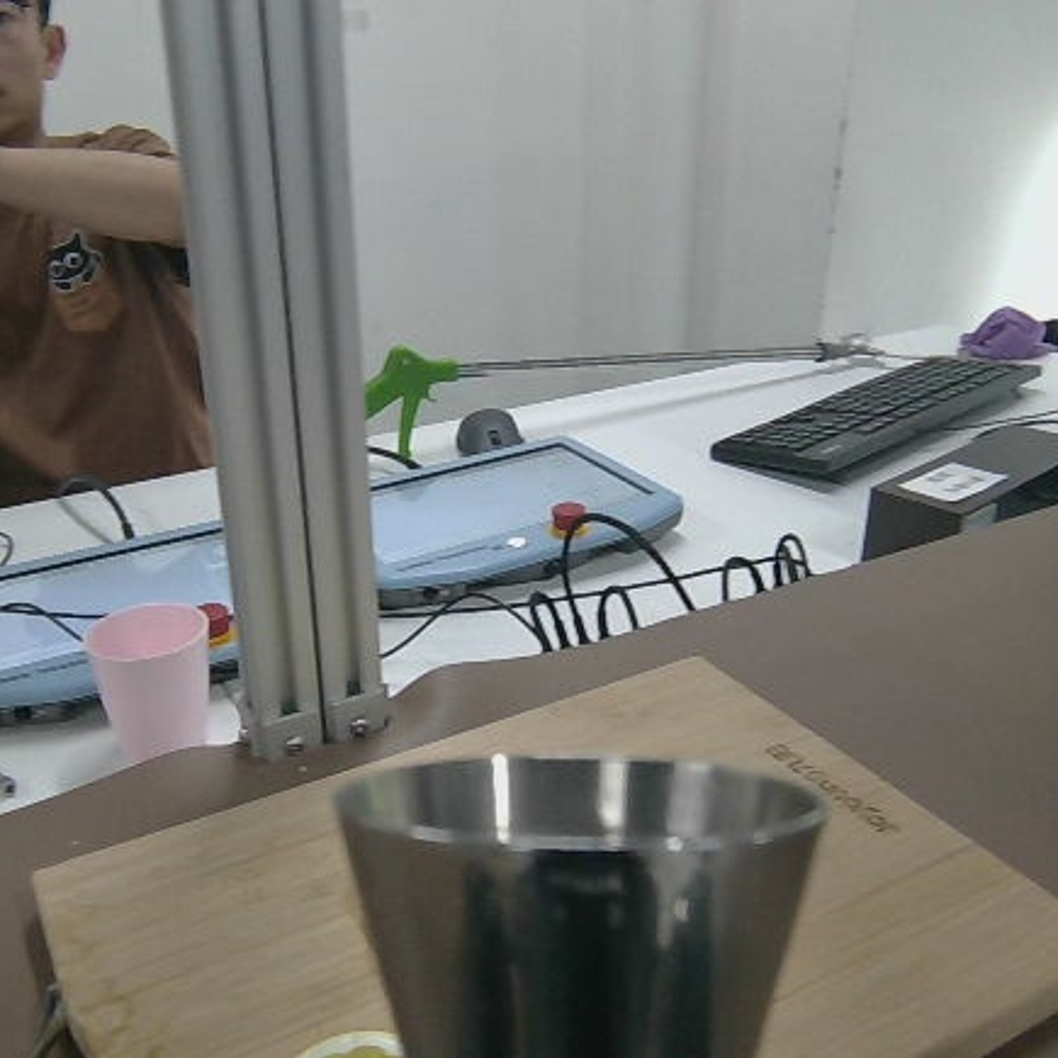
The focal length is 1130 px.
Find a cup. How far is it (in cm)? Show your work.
Position in the image: (577, 918)
Opposite edges: (378, 961), (779, 961)
Span in the image = 779 - 378 = 401 px
True span ≈ 4.9 cm
Distance = focal length * true span / span in the image = 1130 * 4.9 / 401 = 13.8 cm
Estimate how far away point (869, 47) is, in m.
2.085
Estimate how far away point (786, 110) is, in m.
2.222
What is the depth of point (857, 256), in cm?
226.9
